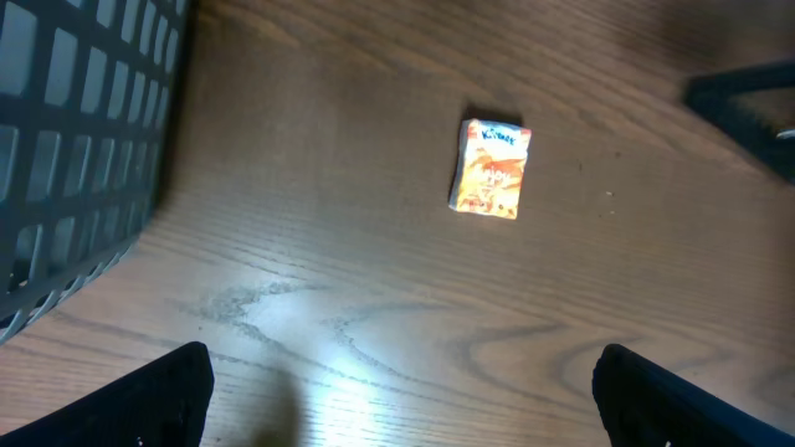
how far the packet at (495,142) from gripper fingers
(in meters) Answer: 0.246 meters.
